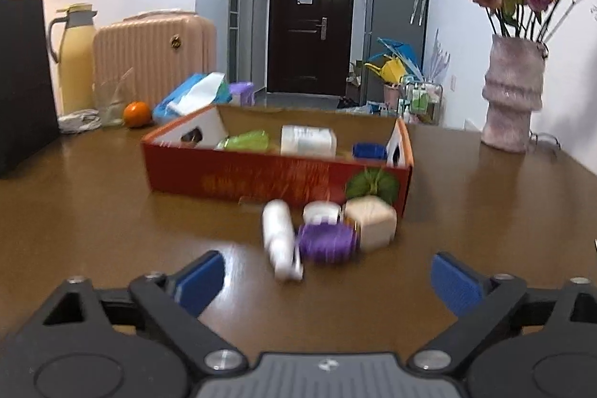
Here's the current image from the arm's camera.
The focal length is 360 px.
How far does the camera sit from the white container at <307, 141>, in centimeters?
about 52.8 centimeters
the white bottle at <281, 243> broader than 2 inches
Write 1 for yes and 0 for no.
0
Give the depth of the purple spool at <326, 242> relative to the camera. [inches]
about 12.5 inches
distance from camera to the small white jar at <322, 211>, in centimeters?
about 38.1 centimeters
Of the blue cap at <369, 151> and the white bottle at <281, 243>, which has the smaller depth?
the white bottle
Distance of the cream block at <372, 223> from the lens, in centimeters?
about 33.9 centimeters
